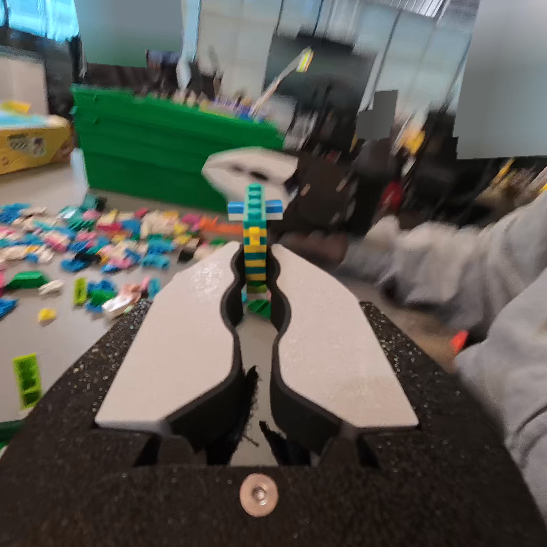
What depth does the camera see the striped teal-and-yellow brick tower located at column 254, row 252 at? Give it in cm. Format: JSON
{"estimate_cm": 11.4}
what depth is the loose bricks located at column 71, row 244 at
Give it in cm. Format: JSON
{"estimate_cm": 30.5}
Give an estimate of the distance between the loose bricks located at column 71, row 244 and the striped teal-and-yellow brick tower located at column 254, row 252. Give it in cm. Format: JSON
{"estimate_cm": 27.2}
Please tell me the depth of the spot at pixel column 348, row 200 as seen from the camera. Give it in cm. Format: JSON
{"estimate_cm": 33.6}
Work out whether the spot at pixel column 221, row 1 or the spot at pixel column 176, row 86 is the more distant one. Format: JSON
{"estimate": "spot at pixel column 221, row 1"}
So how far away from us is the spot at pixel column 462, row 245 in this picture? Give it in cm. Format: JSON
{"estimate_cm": 37.8}
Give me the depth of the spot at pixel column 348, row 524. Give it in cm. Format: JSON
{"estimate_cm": 4.7}
